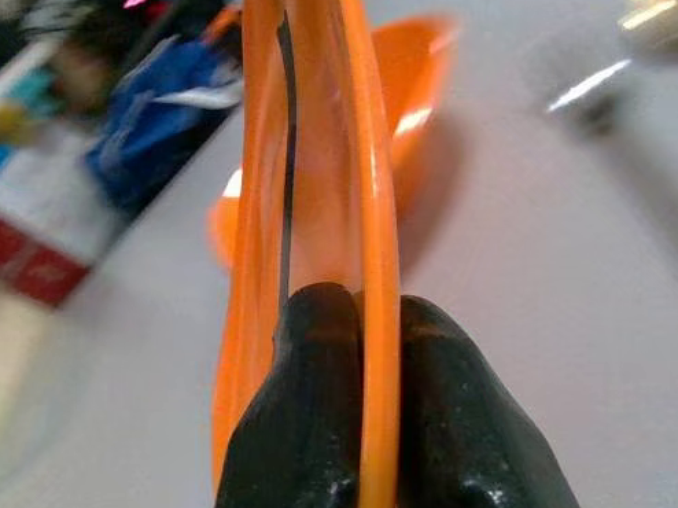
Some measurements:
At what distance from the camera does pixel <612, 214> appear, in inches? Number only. 7.8
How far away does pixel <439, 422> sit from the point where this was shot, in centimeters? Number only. 6.2
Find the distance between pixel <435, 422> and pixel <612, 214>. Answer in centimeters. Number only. 16.4
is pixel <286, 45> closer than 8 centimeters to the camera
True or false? false
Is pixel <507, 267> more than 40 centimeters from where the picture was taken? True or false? false
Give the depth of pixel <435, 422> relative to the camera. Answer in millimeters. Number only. 62
